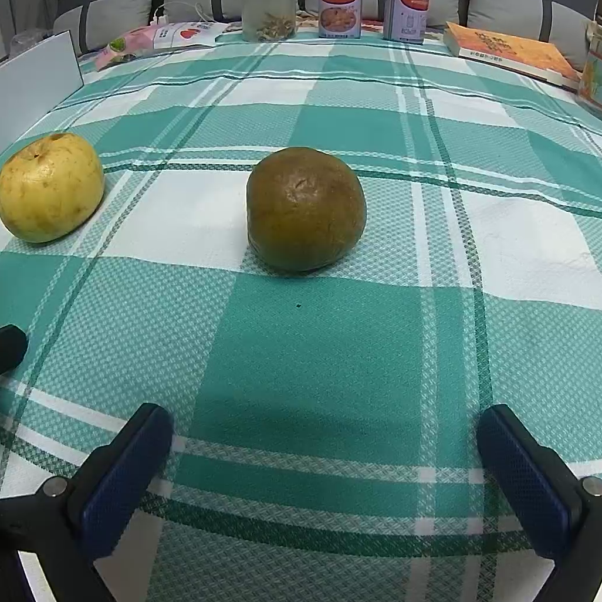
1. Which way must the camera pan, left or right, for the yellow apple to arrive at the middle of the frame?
Left
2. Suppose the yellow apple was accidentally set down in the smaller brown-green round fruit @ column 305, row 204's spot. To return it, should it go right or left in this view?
Left
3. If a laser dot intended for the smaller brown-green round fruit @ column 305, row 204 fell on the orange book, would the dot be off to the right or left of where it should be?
Right
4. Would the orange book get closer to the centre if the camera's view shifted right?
Yes
